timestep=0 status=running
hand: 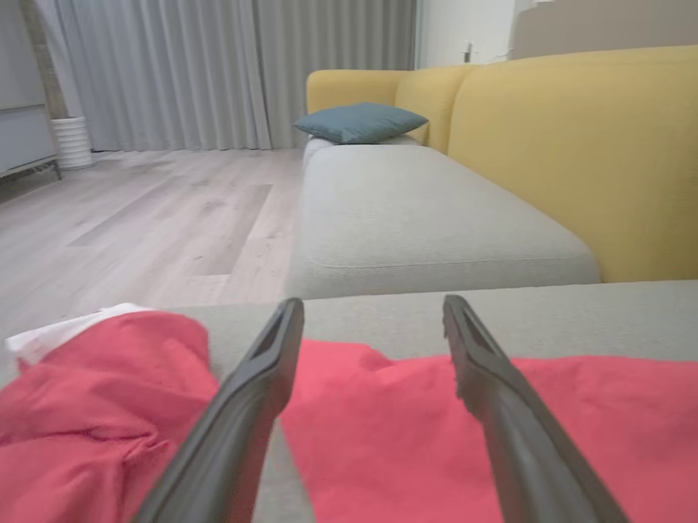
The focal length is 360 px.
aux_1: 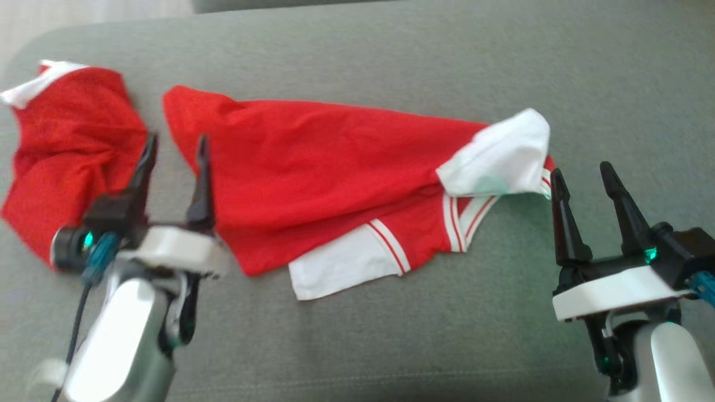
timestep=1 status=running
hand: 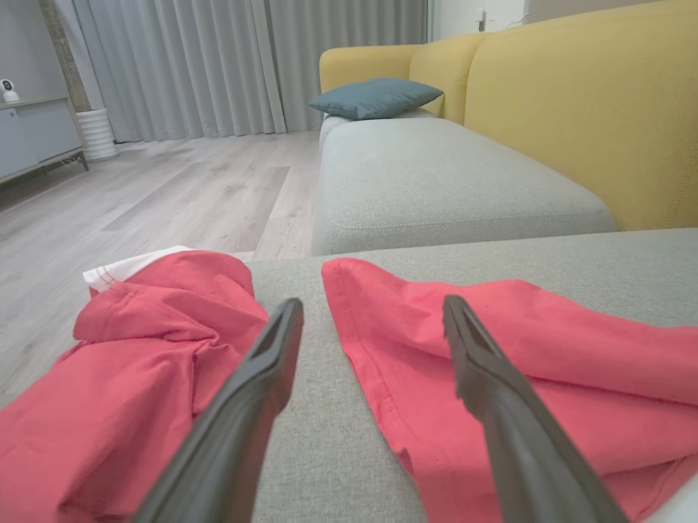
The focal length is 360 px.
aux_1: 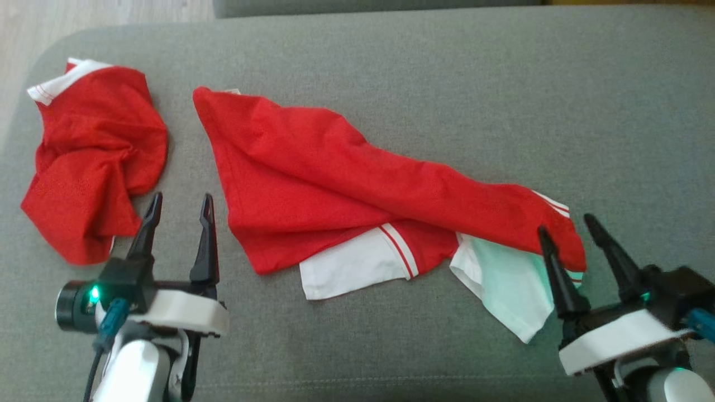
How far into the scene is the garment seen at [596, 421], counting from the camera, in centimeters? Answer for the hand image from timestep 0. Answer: 21 centimetres
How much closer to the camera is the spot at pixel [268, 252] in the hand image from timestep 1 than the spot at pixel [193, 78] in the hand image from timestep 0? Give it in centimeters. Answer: 203 centimetres
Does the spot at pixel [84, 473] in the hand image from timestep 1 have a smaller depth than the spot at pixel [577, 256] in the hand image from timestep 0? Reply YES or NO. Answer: YES
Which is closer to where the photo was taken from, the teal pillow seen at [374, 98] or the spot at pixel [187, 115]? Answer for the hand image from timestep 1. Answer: the teal pillow seen at [374, 98]
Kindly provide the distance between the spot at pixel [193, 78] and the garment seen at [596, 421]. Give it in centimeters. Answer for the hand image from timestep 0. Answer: 391 centimetres
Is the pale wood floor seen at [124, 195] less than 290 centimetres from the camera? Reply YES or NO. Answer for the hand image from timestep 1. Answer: YES
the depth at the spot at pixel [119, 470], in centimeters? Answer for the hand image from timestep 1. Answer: 18 centimetres
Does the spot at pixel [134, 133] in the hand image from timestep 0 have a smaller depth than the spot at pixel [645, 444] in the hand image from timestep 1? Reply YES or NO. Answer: NO
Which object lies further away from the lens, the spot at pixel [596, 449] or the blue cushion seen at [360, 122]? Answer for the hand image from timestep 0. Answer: the blue cushion seen at [360, 122]
